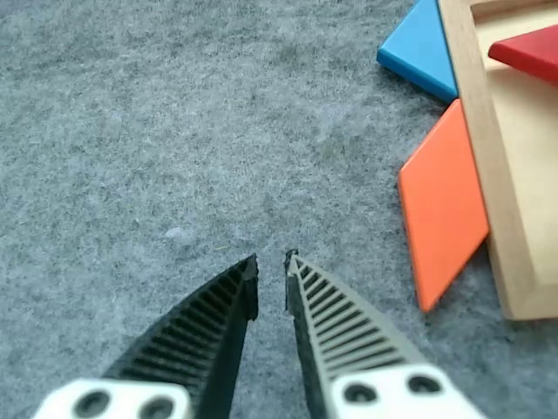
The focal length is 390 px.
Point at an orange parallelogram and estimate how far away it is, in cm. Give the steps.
Pixel: (446, 223)
Opposite edges: (404, 211), (482, 198)
Apparent size = √((482 − 404)² + (211 − 198)²) = 79 px
Real size ≈ 2.5 cm
Depth = focal length × real size ÷ apparent size = 390 × 2.5 ÷ 79 = 12.3 cm
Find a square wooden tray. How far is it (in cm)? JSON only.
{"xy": [510, 106], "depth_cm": 14.2}
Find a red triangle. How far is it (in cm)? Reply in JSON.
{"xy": [532, 52], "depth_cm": 13.0}
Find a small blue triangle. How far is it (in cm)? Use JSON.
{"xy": [415, 52], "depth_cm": 14.6}
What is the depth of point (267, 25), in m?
0.172
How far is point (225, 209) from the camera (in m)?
0.158
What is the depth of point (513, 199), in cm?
12.9
